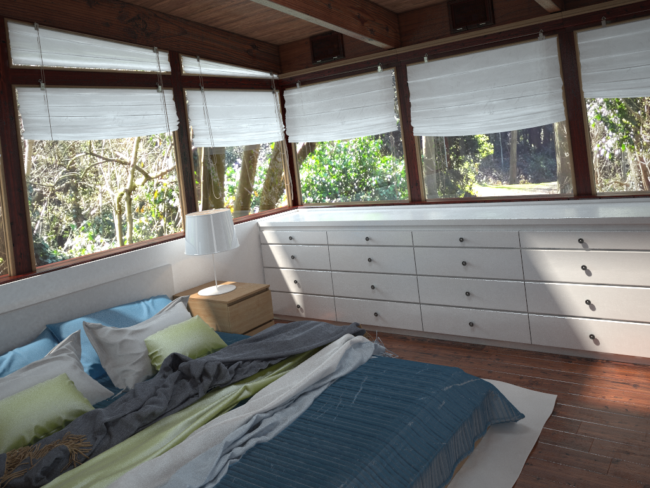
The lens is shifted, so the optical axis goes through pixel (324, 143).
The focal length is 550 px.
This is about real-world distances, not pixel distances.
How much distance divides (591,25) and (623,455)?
272cm

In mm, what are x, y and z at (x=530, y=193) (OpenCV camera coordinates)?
(1579, 384, 4247)

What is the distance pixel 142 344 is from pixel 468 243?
85.9 inches

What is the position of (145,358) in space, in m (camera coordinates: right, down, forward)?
(-1.02, 1.22, 3.14)

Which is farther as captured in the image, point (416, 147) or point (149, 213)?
point (416, 147)

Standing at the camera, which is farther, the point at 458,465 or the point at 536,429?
the point at 536,429

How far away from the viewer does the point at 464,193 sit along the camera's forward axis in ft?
15.0

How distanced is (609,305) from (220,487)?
2470 millimetres

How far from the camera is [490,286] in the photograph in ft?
12.3

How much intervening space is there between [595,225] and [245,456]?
7.83 feet

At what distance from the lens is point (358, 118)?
5002mm

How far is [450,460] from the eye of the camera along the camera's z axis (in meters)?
2.32

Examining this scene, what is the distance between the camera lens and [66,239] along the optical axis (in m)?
3.71

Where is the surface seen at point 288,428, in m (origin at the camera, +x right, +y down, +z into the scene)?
(-0.16, 1.23, 2.39)

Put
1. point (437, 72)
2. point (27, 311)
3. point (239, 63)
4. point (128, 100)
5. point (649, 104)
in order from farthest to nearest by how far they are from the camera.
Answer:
1. point (239, 63)
2. point (437, 72)
3. point (128, 100)
4. point (649, 104)
5. point (27, 311)

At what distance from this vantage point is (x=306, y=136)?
5372mm

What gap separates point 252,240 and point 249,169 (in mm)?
670

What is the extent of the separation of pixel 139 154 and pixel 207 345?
161cm

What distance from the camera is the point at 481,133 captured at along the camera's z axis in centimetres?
436

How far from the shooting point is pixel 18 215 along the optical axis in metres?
3.47

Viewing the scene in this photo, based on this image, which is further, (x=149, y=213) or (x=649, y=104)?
(x=149, y=213)

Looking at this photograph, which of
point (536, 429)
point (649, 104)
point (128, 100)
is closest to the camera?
point (536, 429)

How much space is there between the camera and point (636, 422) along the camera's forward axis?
2.67 m
